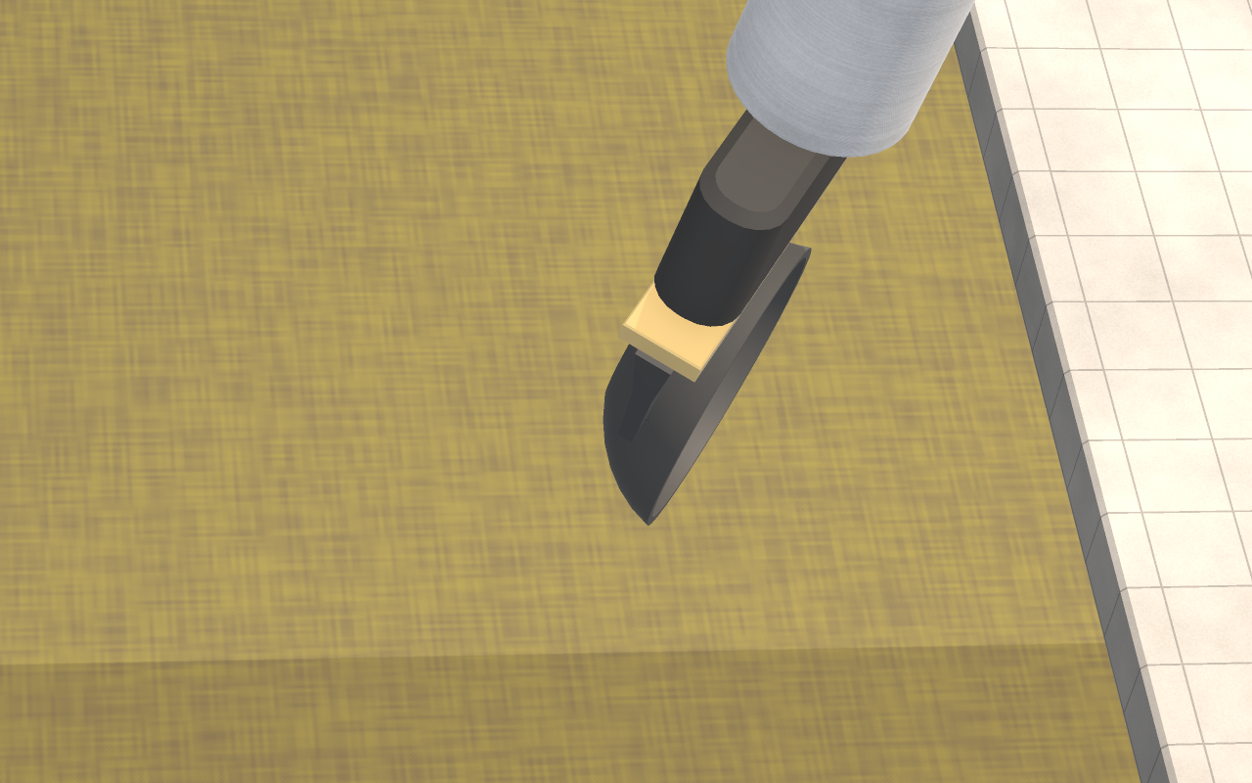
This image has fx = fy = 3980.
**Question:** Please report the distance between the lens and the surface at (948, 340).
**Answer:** 2.68 meters

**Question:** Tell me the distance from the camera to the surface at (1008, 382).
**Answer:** 2.66 meters

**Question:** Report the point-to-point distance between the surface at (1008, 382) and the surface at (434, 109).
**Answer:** 0.44 meters

